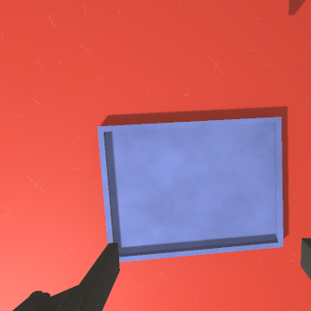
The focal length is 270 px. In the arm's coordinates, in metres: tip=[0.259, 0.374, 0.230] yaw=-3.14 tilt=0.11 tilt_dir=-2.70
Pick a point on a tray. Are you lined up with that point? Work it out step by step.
Tray: at (192, 187)
Spot straight below the gripper: (185, 188)
Offset right in the picture ≈ 0.010 m
Offset up in the picture ≈ 0.001 m
Picture right, in the arm's axes = (cos(yaw), sin(yaw)) = (cos(-3.14), sin(-3.14)) = (-1.000, -0.002)
Picture up, in the arm's axes = (-sin(yaw), cos(yaw)) = (0.002, -1.000)
Move = offset right × picture right + offset up × picture up = 0.010 × (-1.000, -0.002) + 0.001 × (0.002, -1.000) = (-0.010, -0.001) m
Goal = tip + move = (0.259, 0.374) + (-0.010, -0.001) = (0.249, 0.373) m
Length of the move = √((-0.010)² + (-0.001)²) = 0.010 m
Lined up (within 0.02 m)? 0.010 < 0.02, so yes
